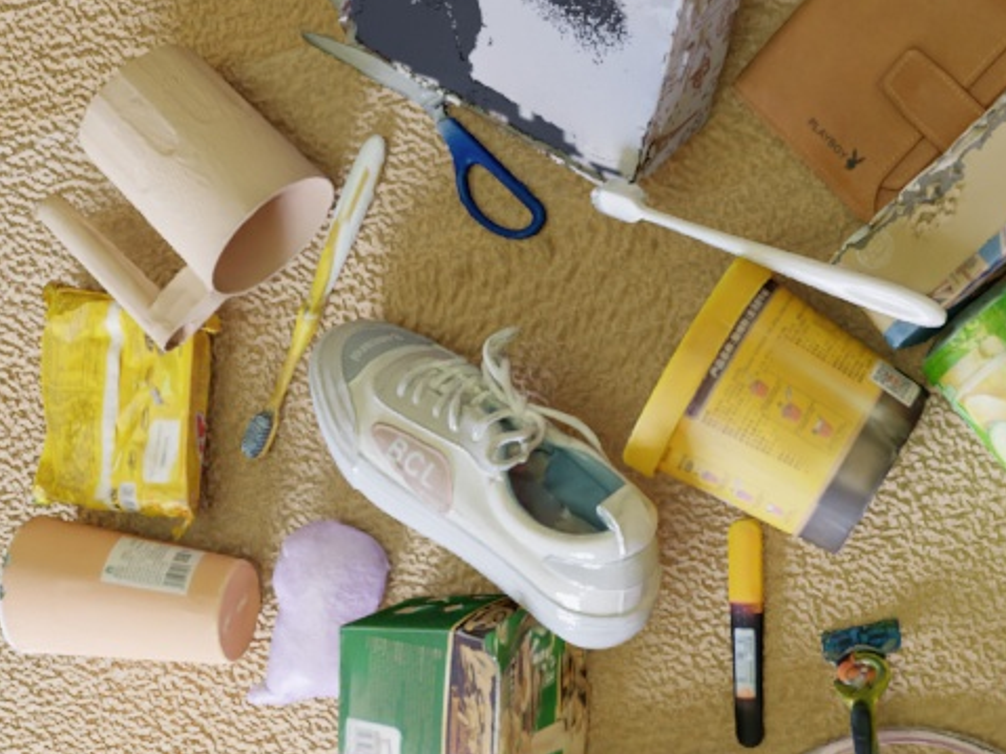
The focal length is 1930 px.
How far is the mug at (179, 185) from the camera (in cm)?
100.1
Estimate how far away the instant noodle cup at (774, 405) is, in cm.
93.6
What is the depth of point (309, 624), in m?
1.034
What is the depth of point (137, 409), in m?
1.036
